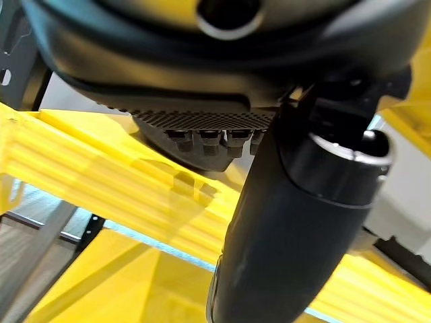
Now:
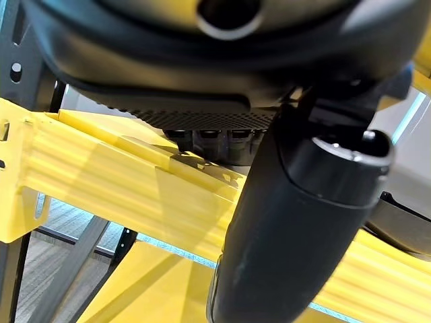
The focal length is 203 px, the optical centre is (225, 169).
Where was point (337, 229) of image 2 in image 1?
on the gripper
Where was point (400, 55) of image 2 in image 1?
on the gripper
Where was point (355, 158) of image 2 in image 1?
on the gripper
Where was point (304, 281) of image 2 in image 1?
on the gripper
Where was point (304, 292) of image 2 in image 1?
on the gripper
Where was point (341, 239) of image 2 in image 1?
on the gripper
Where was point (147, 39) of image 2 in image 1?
on the gripper
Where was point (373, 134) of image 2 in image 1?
on the gripper
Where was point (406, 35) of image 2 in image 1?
on the gripper
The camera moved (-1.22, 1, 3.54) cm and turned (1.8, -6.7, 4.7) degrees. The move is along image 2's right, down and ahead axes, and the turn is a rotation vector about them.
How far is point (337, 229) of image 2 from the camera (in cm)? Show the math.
In image 1: it moves with the camera, so can't triangulate
Estimated depth ≈ 6.3 cm
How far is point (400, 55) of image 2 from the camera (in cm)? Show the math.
In image 1: it moves with the camera, so can't triangulate
Estimated depth ≈ 5.0 cm
